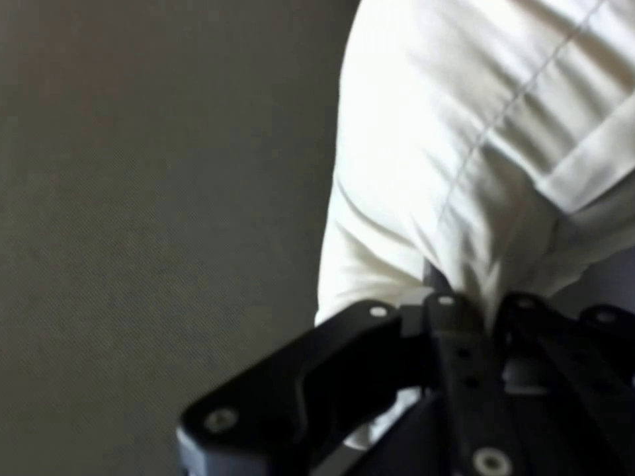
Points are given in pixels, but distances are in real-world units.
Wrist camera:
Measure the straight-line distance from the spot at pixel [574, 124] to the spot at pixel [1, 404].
A straight line from the spot at pixel [574, 124] to the spot at pixel [1, 404] would be 11.3 inches long.

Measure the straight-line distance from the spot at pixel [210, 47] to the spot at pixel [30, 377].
A straight line from the spot at pixel [210, 47] to the spot at pixel [30, 377] would be 9.5 inches long.

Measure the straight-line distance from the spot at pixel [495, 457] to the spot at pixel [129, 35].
A straight line from the spot at pixel [495, 457] to the spot at pixel [129, 35] would be 14.5 inches long.

